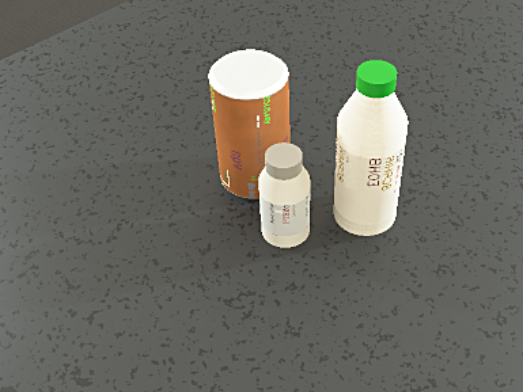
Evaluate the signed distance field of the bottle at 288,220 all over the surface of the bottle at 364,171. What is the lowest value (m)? About 0.024 m
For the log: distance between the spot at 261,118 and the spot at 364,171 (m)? About 0.096 m
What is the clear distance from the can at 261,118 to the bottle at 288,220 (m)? About 0.019 m
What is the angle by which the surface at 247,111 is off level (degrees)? About 90 degrees
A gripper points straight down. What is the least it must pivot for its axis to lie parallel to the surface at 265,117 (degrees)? About 0 degrees
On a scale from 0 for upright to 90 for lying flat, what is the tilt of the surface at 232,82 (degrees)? About 89 degrees
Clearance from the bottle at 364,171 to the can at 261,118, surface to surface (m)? About 0.049 m
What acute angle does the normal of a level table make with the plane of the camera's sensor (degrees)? About 46 degrees
